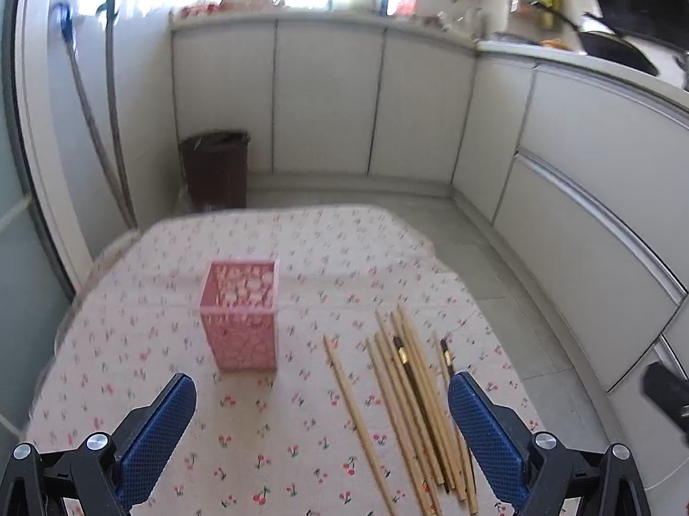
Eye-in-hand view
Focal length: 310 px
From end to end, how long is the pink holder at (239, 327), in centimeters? Approximately 12.3 centimeters
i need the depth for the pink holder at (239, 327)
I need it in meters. Approximately 0.283 meters
